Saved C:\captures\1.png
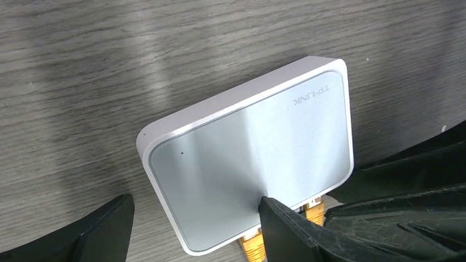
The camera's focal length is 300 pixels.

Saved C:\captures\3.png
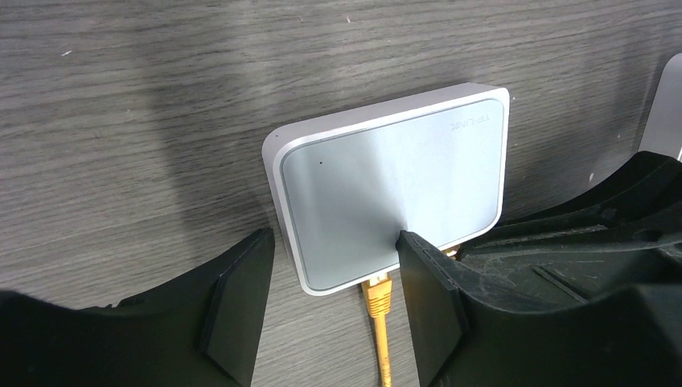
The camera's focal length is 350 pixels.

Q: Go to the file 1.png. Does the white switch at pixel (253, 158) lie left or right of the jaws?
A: right
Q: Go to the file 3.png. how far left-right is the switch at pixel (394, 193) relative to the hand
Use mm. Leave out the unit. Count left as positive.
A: -25
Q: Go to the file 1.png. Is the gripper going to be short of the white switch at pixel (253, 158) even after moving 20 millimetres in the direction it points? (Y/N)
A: N
